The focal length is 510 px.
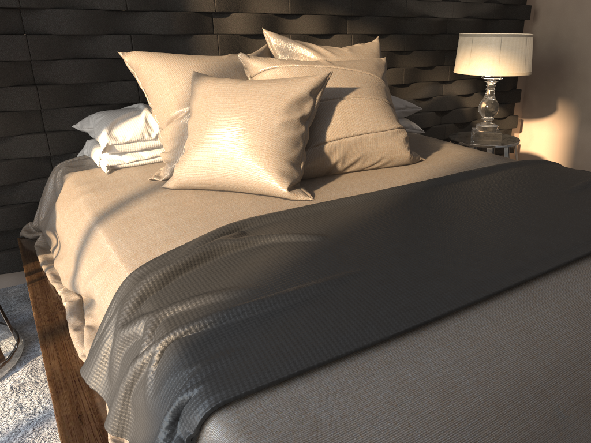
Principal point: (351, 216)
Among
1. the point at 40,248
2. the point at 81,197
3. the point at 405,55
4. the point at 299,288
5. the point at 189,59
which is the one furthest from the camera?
the point at 405,55

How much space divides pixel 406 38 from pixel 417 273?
7.76 ft

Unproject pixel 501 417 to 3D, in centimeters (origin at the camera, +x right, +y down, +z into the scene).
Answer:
(25, 34, 85)

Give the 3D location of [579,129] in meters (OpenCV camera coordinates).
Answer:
(1.68, -0.64, 3.74)

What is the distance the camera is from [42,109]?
7.15ft

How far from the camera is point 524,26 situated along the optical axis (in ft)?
12.6

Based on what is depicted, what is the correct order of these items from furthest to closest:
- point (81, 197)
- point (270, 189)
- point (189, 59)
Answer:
1. point (189, 59)
2. point (81, 197)
3. point (270, 189)

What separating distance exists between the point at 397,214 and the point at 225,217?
1.63 ft

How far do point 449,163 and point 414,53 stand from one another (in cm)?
144

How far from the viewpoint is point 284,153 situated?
1.59 m

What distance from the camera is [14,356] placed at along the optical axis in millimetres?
1810

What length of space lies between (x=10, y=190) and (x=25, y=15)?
730 millimetres

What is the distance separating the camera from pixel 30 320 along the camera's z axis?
2076 mm

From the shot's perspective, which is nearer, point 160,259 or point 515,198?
point 160,259

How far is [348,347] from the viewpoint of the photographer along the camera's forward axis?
896 millimetres

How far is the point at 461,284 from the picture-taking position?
1081 millimetres

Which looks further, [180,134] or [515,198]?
[180,134]

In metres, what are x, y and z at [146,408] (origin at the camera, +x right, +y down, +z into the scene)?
(-0.37, 0.35, 0.92)

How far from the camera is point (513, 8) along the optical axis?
3.64 metres

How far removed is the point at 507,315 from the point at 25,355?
5.72 ft

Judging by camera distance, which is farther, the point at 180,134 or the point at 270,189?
the point at 180,134

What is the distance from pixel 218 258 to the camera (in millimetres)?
1194

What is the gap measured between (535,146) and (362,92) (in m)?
2.62
